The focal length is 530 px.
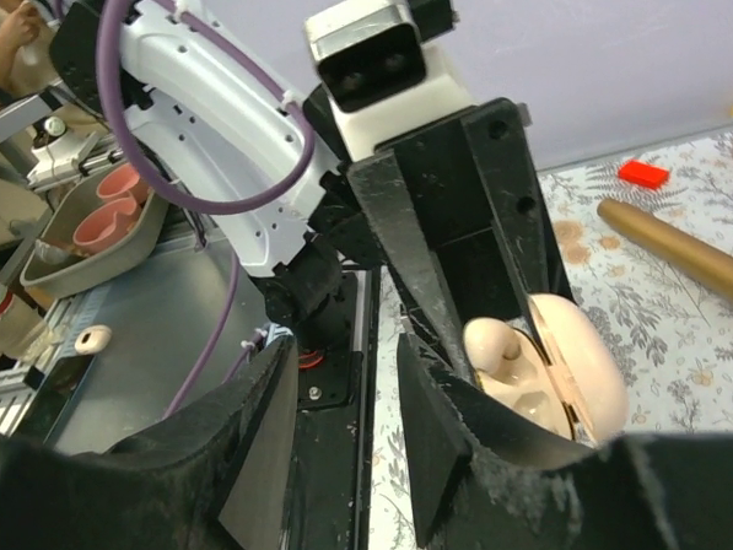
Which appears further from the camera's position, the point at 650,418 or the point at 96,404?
the point at 96,404

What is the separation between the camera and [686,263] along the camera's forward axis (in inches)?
20.72

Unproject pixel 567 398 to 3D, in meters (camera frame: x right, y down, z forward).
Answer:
(0.061, 0.037, 0.161)

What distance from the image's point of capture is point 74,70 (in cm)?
39.7

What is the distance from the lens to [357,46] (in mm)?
197

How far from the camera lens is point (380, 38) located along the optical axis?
0.197 meters

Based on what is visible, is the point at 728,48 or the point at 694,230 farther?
the point at 728,48

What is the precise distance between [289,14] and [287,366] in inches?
26.10

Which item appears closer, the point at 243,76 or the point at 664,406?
the point at 243,76

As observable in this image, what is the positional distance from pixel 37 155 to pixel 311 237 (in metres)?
1.117

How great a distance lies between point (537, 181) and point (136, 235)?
2.595ft

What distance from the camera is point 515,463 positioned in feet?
0.199

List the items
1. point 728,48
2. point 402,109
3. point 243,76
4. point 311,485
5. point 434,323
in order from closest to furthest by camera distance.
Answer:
point 434,323 → point 402,109 → point 243,76 → point 311,485 → point 728,48

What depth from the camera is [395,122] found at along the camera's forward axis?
233 mm

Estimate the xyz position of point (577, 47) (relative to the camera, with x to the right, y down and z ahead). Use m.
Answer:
(0.274, -0.296, 0.697)

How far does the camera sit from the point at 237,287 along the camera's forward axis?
772 mm

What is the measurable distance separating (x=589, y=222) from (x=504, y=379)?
52.1cm

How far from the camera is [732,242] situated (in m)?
0.555

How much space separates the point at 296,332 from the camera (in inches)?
23.26

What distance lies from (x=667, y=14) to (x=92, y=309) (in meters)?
0.928

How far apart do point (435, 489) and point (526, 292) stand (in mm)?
126

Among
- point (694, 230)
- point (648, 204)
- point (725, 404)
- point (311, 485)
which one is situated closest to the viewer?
point (725, 404)

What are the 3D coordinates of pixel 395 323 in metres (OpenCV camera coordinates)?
(0.034, 0.057, 0.625)
